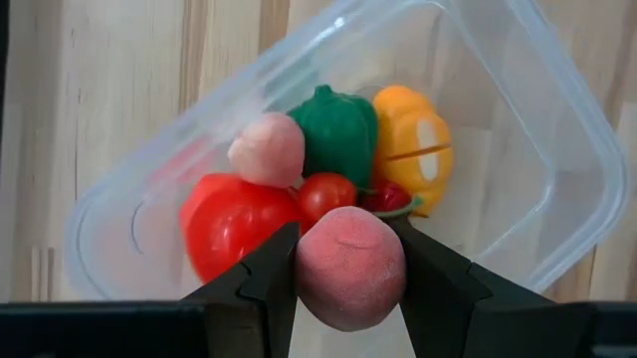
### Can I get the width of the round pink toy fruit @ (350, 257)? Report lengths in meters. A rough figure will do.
0.03 m

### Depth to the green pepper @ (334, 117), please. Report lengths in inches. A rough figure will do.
6 in

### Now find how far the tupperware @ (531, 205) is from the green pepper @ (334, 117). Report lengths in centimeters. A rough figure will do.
15 cm

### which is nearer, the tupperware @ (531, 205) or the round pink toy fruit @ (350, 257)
the round pink toy fruit

